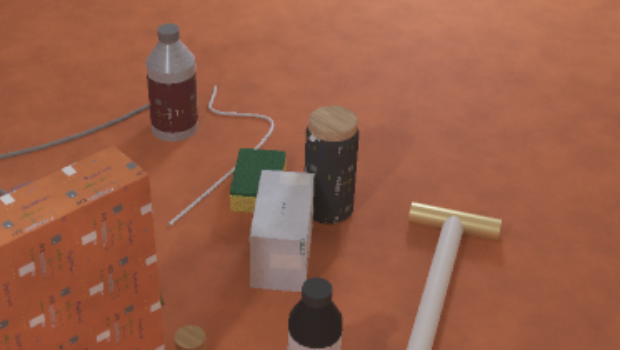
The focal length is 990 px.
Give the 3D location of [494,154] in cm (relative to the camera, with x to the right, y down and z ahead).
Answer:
(25.1, -2.8, 140.2)

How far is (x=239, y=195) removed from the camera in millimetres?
1267

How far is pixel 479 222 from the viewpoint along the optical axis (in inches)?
49.15

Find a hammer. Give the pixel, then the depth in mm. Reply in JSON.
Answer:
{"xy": [434, 294], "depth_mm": 1146}

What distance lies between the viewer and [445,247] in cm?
120.9

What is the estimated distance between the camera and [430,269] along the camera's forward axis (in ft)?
3.896

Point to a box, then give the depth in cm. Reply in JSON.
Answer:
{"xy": [282, 230], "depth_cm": 113.5}

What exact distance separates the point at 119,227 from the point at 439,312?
430 millimetres

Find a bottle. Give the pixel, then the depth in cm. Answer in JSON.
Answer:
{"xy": [314, 344], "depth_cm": 98.9}

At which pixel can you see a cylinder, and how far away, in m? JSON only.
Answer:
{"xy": [190, 345], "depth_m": 1.065}

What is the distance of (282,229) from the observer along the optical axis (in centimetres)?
113.7

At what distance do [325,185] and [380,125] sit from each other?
0.250 metres

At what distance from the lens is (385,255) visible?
4.038ft

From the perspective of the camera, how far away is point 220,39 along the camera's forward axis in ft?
5.356

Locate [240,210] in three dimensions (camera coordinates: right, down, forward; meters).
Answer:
(-0.090, 0.047, 1.283)

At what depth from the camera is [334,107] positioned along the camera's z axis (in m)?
1.223
